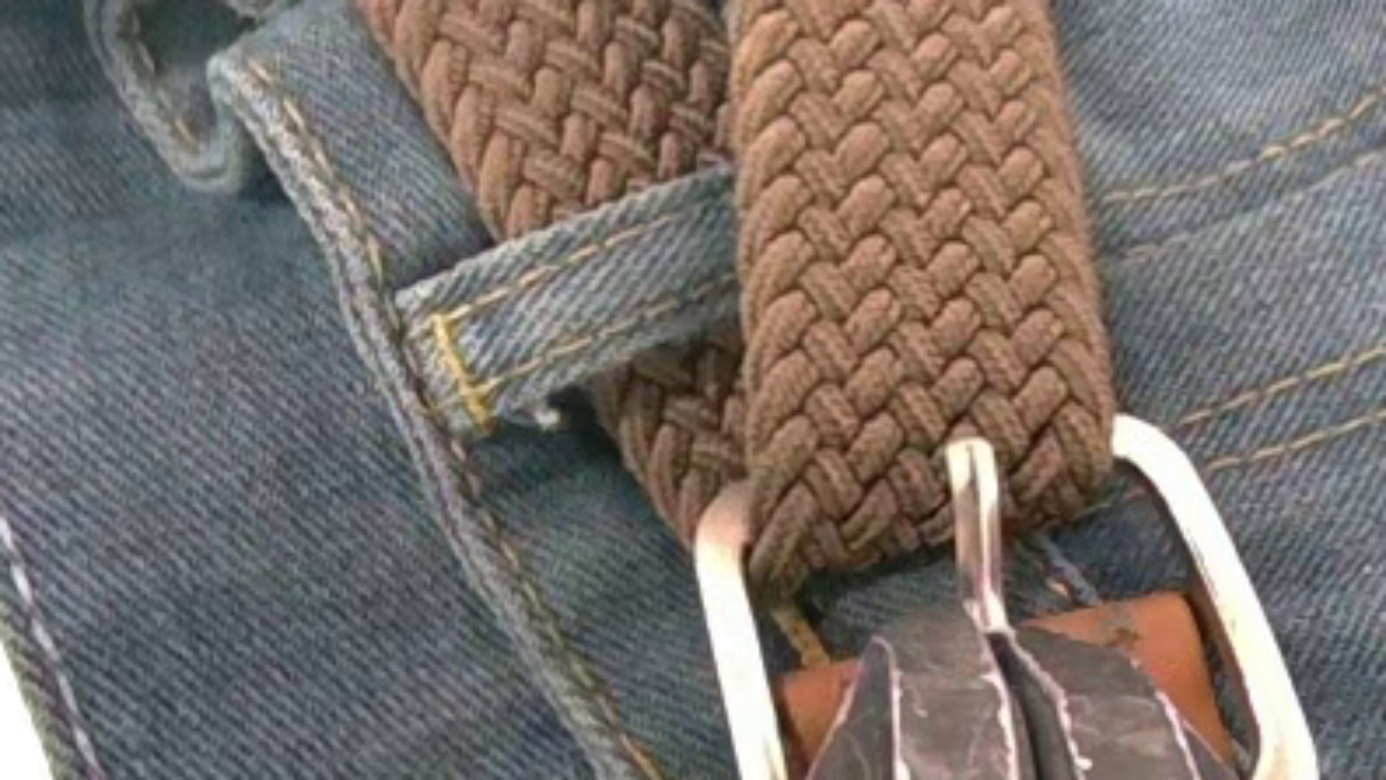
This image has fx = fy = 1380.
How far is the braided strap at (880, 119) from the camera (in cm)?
11.3
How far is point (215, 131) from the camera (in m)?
0.127
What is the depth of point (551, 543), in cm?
10.9
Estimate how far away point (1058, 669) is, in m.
0.083
